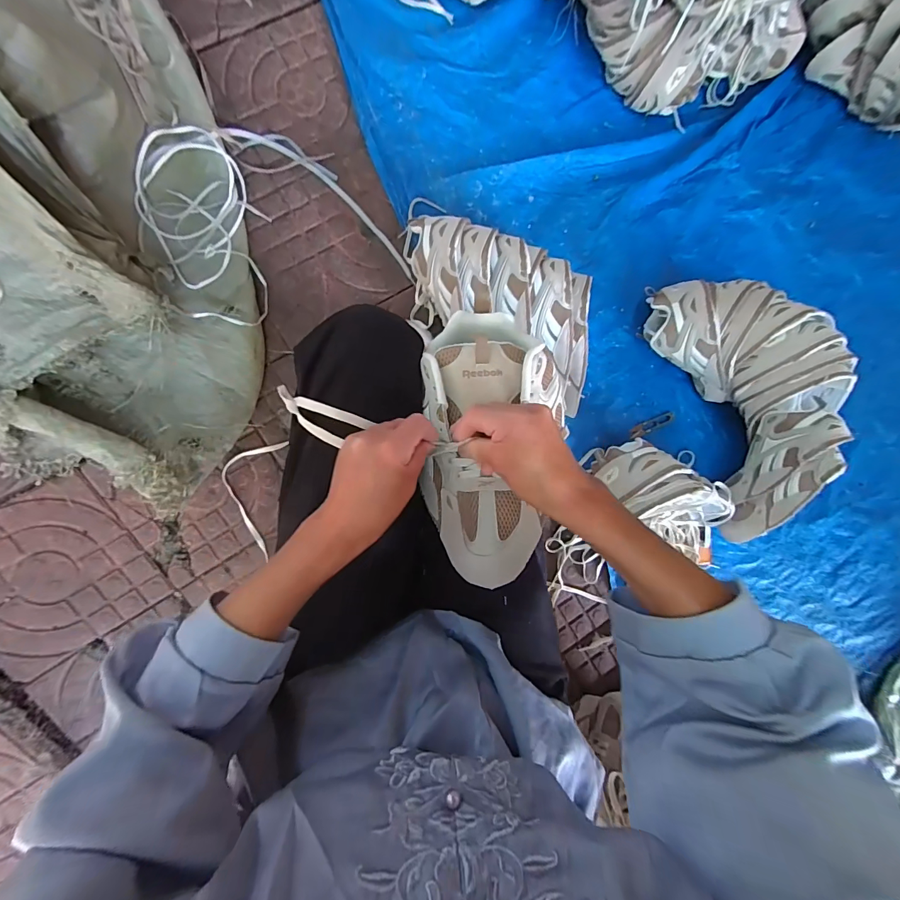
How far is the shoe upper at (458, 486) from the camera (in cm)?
36.7
